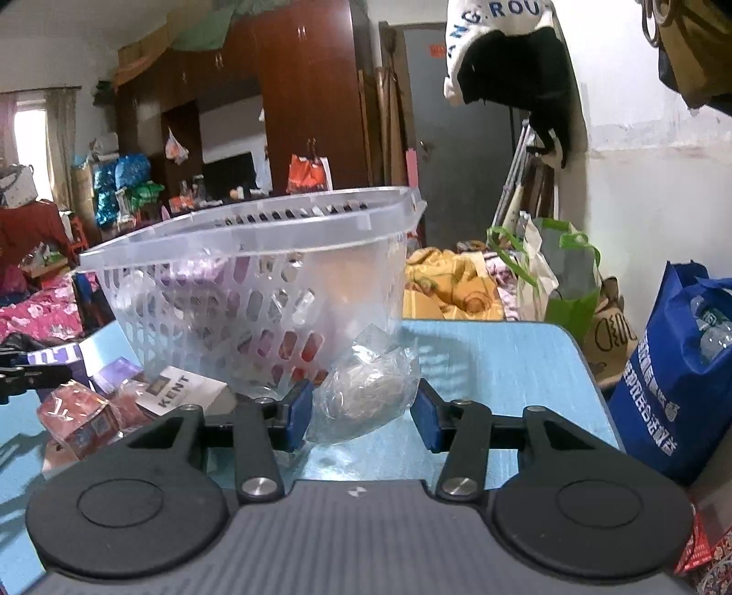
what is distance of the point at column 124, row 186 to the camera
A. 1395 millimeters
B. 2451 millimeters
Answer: B. 2451 millimeters
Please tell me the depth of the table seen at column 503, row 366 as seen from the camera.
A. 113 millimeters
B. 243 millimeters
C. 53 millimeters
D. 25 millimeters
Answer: B. 243 millimeters
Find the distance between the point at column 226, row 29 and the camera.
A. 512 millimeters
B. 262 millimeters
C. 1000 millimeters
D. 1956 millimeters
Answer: D. 1956 millimeters
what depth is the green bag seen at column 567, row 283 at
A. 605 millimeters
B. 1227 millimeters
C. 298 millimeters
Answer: A. 605 millimeters
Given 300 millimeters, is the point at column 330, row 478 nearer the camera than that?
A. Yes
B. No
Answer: A. Yes
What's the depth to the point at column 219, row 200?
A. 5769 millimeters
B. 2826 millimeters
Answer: B. 2826 millimeters
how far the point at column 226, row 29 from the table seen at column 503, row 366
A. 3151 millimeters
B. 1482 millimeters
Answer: A. 3151 millimeters
